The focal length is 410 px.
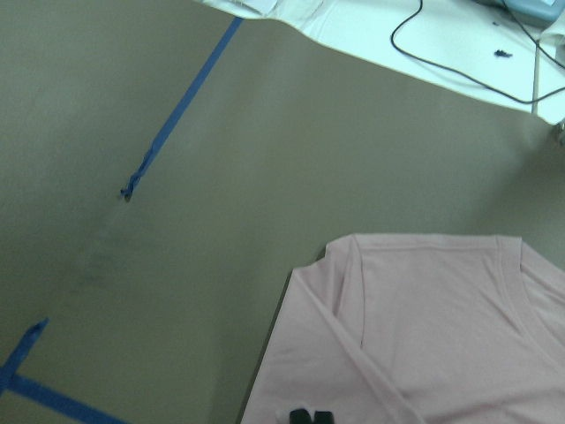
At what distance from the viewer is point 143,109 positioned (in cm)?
38.8

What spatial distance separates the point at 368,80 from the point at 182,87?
7.71 inches

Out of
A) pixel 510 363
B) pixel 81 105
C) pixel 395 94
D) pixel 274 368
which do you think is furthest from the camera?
pixel 395 94

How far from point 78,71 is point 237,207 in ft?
0.71

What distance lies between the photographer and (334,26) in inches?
25.28

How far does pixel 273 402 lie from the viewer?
0.916ft

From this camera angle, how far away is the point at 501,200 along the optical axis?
387 millimetres

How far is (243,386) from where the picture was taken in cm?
28.3

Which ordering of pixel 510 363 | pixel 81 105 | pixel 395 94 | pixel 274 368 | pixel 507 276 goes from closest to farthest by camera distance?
pixel 274 368 < pixel 510 363 < pixel 507 276 < pixel 81 105 < pixel 395 94

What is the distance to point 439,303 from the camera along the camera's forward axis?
0.33 meters

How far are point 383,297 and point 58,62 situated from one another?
0.38 meters

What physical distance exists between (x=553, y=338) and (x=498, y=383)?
0.213 feet

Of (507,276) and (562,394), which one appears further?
(507,276)

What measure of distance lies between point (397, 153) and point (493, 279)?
0.14 m

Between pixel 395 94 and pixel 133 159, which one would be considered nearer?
pixel 133 159

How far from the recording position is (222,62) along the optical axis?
1.410 feet

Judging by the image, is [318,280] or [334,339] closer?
[334,339]

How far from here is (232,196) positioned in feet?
1.16

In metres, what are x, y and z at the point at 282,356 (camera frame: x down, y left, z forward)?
(0.102, 0.000, 0.295)

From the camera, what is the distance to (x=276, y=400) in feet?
0.92

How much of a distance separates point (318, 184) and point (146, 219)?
5.92 inches

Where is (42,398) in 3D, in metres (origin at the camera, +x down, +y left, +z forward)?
(0.120, 0.156, 0.265)

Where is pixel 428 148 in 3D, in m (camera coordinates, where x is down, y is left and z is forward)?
(-0.065, -0.144, 0.406)
